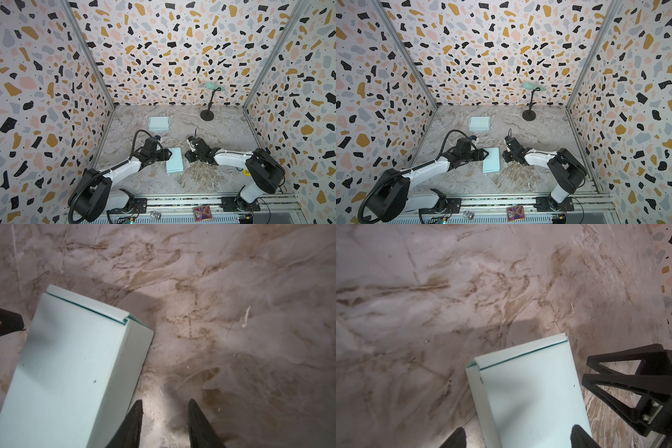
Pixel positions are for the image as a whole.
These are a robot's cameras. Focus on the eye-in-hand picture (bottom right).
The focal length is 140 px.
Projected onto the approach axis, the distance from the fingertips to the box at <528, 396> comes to 32 millimetres.
